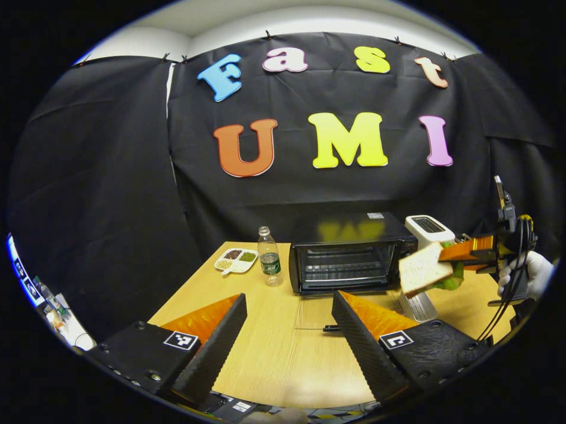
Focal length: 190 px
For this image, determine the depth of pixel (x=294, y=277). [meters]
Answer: About 0.454 m
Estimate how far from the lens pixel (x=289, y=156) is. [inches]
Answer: About 30.8 in
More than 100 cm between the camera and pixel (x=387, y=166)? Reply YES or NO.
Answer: NO
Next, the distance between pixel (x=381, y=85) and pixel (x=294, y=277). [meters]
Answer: About 0.997 m
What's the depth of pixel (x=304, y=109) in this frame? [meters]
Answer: About 0.708 m
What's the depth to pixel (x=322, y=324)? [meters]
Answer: About 0.369 m
